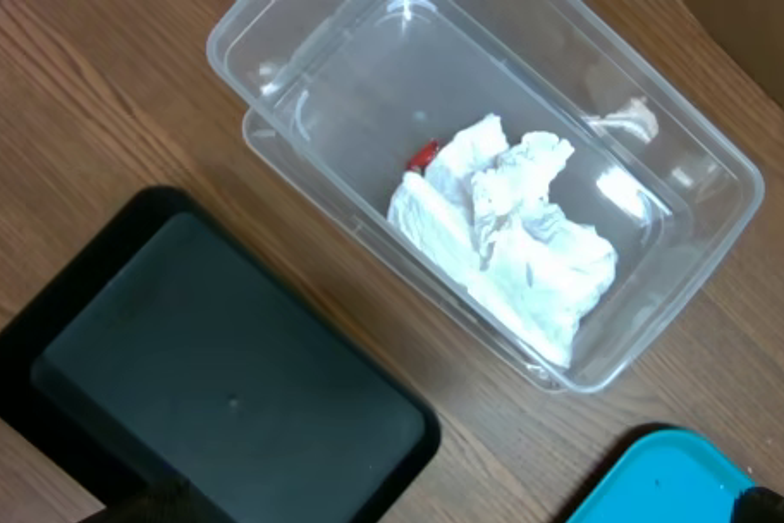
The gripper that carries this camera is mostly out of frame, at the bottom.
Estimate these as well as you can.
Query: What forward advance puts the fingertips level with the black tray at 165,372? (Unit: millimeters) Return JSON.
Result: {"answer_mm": 271}
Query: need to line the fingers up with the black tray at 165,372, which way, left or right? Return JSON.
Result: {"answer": "left"}
